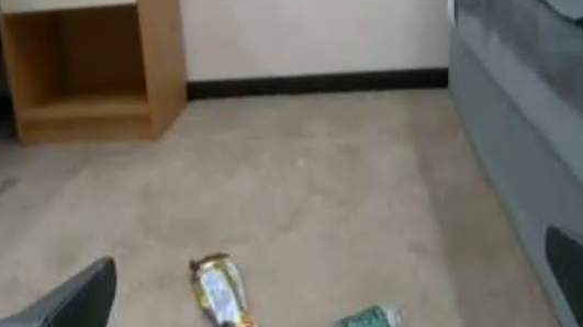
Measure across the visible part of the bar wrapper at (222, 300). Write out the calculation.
Actual size ≈ 6.9 cm
Edges: (201, 308), (245, 292)
Size in the image = sqrt((245 - 201)^2 + (308 - 292)^2) = 47 px
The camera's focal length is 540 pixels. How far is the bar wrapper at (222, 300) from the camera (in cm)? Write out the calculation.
Distance from the camera = focal length * actual size / size in the image = 540 * 6.9 / 47 = 79.3 cm
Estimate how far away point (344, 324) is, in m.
0.648
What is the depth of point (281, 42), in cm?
168.6
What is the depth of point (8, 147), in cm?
150.5
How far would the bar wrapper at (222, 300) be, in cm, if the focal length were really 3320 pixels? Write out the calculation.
Distance from the camera = focal length * actual size / size in the image = 3320 * 6.9 / 47 = 487.4 cm
